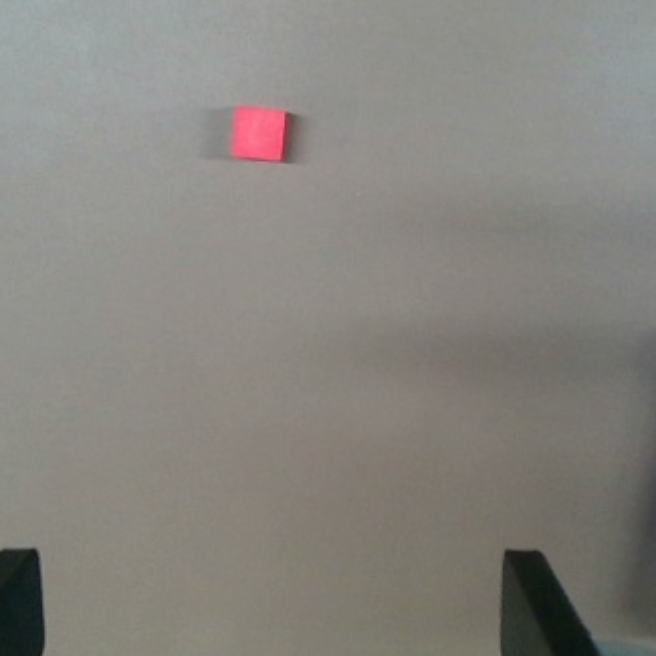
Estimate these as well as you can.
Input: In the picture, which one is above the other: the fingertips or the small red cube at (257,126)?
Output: the small red cube at (257,126)
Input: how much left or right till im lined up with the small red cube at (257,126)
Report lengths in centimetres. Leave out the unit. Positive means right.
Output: -3.6
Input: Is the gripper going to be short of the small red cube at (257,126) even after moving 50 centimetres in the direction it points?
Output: no
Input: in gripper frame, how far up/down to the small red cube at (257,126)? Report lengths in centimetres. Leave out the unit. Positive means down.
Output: -15.2
